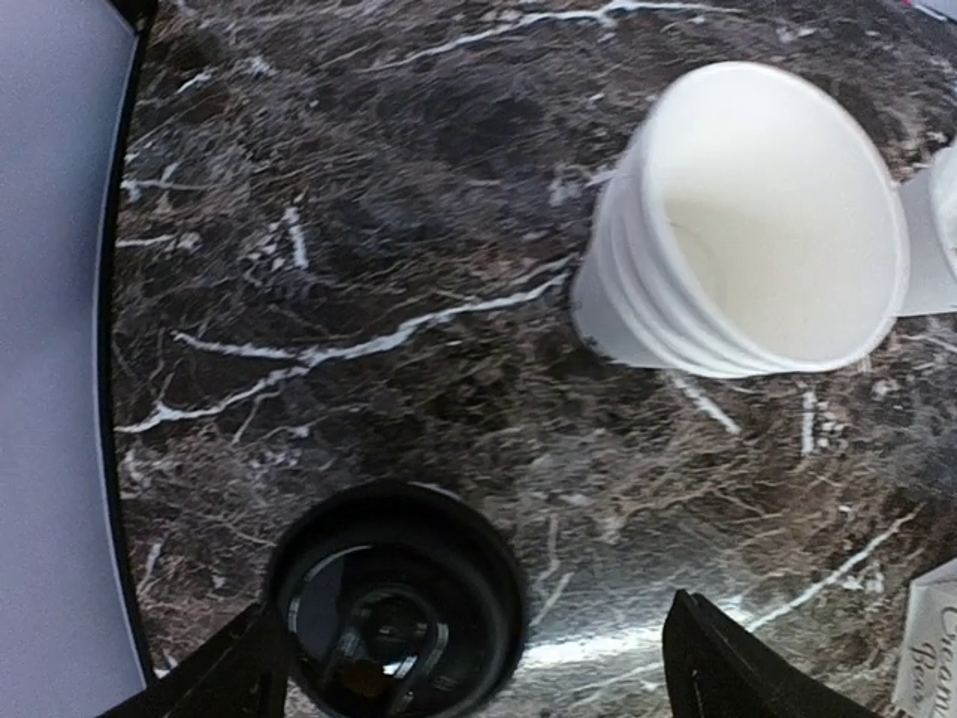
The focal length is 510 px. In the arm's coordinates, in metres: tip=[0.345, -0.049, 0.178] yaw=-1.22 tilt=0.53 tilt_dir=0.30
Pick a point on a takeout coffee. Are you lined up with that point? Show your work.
Takeout coffee: at (397, 606)
Spot straight below the gripper: (473, 567)
Error right in the image ≈ -0.022 m
Error up in the image ≈ -0.011 m
Image right, in the arm's axes = (cos(yaw), sin(yaw)) = (cos(-1.22), sin(-1.22)) = (0.344, -0.939)
Image up, in the arm's axes = (-sin(yaw), cos(yaw)) = (0.939, 0.344)
Move = error right × image right + error up × image up = -0.022 × (0.344, -0.939) + (-0.011) × (0.939, 0.344) = (-0.018, 0.017) m
Goal = tip + move = (0.345, -0.049) + (-0.018, 0.017) = (0.327, -0.032) m
Distance to move = √((-0.018)² + 0.017²) = 0.025 m
Lined up (within 0.02 m)? 0.025 ≥ 0.02, so no
